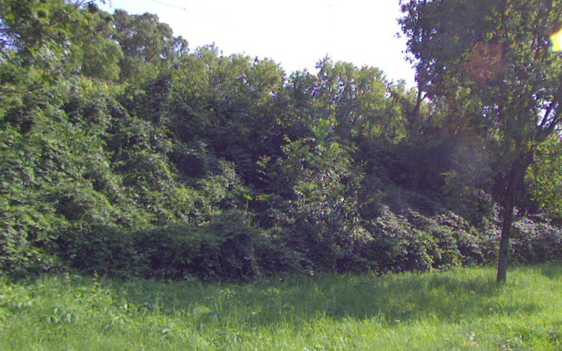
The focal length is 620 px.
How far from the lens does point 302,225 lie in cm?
1460

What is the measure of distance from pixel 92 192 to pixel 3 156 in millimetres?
2884

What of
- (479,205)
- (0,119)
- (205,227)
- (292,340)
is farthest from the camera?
(479,205)

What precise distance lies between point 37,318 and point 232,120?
12699 mm

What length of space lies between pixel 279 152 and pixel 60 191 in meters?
7.14

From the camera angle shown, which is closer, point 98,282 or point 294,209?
point 98,282

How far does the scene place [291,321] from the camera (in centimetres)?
805

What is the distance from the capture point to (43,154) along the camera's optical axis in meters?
13.2

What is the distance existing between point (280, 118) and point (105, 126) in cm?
467

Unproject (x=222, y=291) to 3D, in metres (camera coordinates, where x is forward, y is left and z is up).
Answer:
(10.20, 0.97, -1.86)

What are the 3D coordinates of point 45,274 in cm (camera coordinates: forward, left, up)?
(938, 361, -145)

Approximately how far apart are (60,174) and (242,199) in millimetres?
4612

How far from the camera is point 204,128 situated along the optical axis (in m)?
17.8

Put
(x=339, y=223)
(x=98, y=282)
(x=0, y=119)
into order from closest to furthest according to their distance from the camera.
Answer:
(x=98, y=282), (x=339, y=223), (x=0, y=119)

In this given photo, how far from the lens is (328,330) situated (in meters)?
7.44

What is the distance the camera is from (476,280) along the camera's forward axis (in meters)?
15.0

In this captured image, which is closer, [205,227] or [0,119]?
[205,227]

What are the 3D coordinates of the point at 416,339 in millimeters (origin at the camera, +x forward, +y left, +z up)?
(6964, -1563, -1807)

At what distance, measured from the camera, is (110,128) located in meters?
16.5

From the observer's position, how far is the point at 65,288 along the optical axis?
853 centimetres

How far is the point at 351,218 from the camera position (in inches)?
619

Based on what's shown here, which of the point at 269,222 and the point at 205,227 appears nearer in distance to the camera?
the point at 205,227

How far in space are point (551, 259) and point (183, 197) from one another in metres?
14.6
